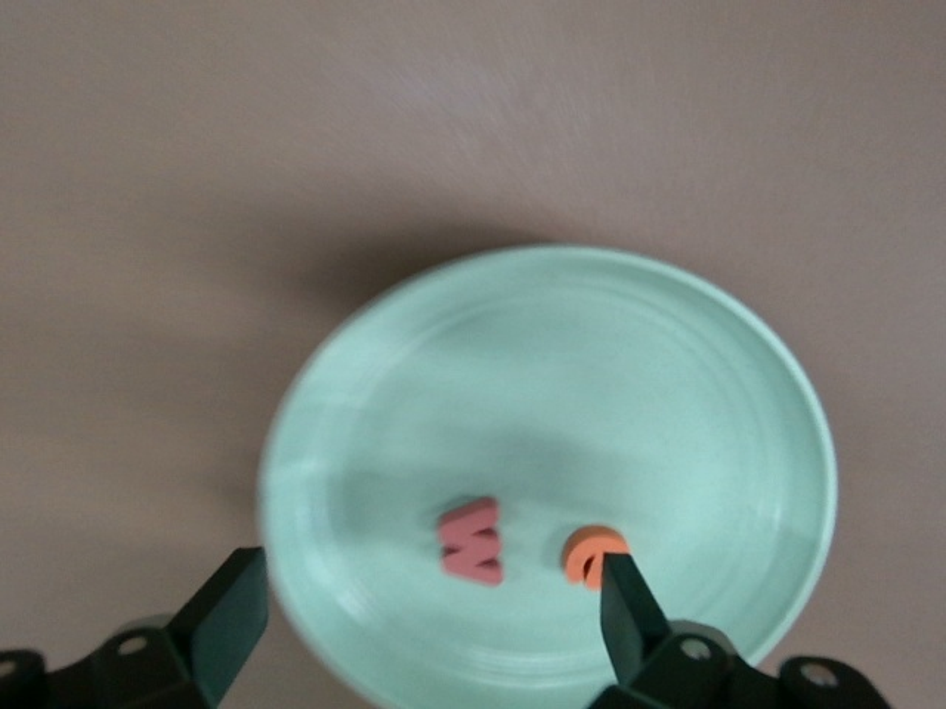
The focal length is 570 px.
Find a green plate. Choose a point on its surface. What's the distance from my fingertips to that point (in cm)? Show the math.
Where the fingertips would meet: pixel (439, 565), depth: about 16.4 cm
Green plate: pixel (577, 384), depth: about 20.6 cm
Forward = object depth - fingertip depth = 20.6 - 16.4 = 4.2 cm
Right of the fingertips: about 4.7 cm
Down from the fingertips: about -5.0 cm
Total distance = sqrt(forward^2 + right^2 + down^2) = sqrt(4.2^2 + 4.7^2 + (-5.0)^2) = 8.0 cm
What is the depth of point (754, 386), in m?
0.200
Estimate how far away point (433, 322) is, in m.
0.191
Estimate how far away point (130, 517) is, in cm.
23.0
